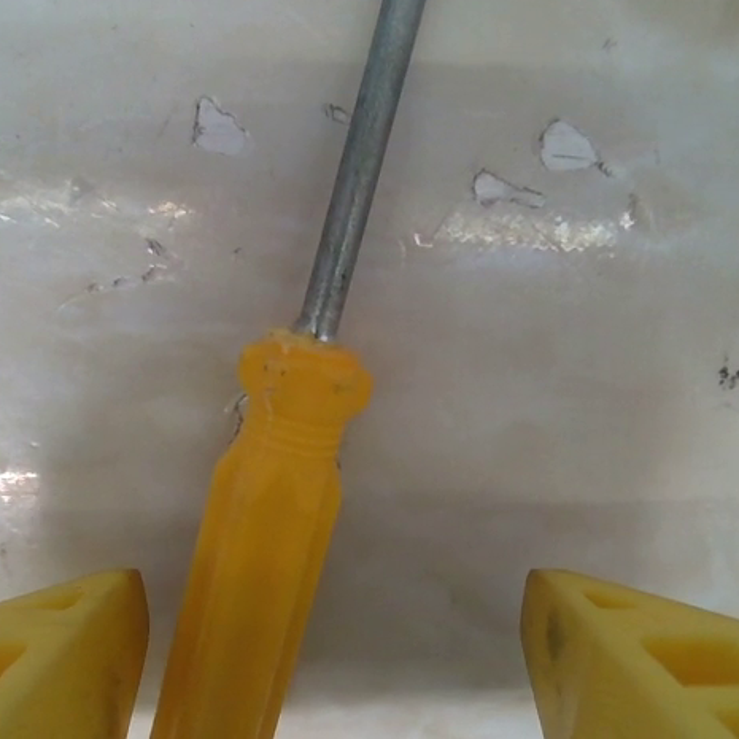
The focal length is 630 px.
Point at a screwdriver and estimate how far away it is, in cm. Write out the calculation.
Location: (274, 496)
Endpoints: (248, 347), (369, 376)
Size in the image = √((369 - 248)² + (376 - 347)²) = 124 px
True size ≈ 1.6 cm
Depth = focal length · true size / size in the image = 630 · 1.6 / 124 = 8.1 cm
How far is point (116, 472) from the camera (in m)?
0.092
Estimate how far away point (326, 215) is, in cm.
8.5
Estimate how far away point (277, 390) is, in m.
0.077
